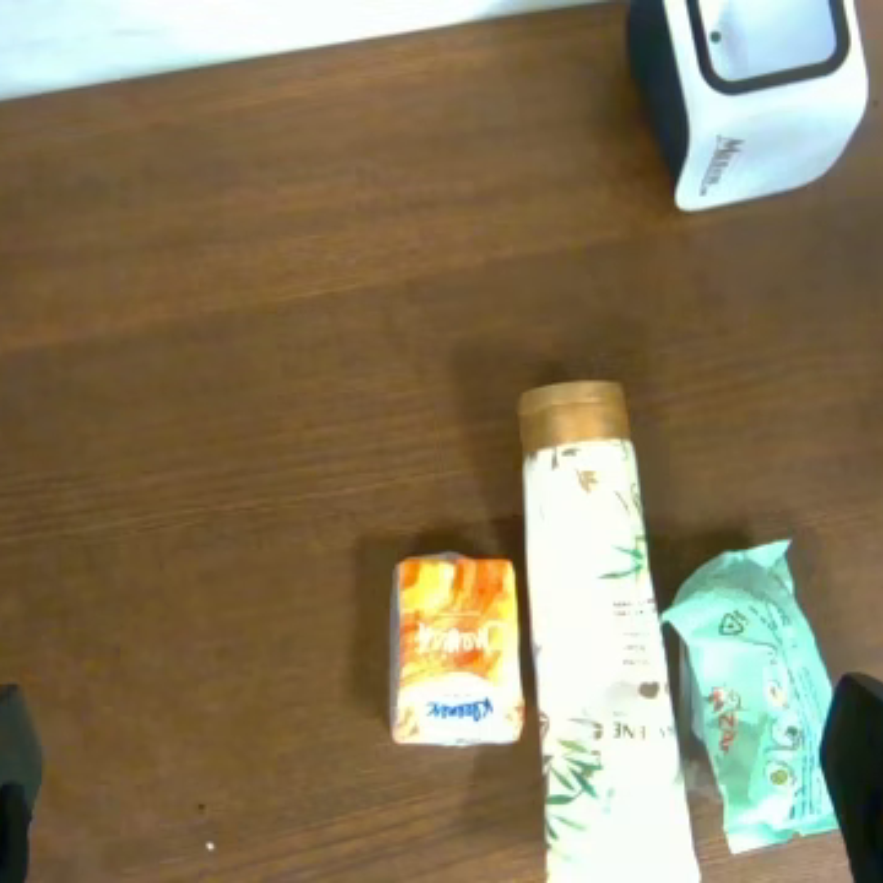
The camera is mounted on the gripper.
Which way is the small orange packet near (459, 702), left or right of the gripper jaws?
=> Right.
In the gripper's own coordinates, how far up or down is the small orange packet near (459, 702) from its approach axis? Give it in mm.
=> The gripper's vertical error to the small orange packet near (459, 702), expressed in its own frame, is 172 millimetres down.
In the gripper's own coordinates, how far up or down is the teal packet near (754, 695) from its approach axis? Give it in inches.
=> The up/down offset of the teal packet near (754, 695) from the tool axis, in the gripper's frame, is 6 inches down.
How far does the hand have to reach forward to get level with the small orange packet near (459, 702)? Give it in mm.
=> 181 millimetres more.
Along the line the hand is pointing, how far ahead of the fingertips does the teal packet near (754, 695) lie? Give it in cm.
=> Roughly 17 centimetres.
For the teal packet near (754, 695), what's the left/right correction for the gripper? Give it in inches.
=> For the teal packet near (754, 695): 5 inches to the right.
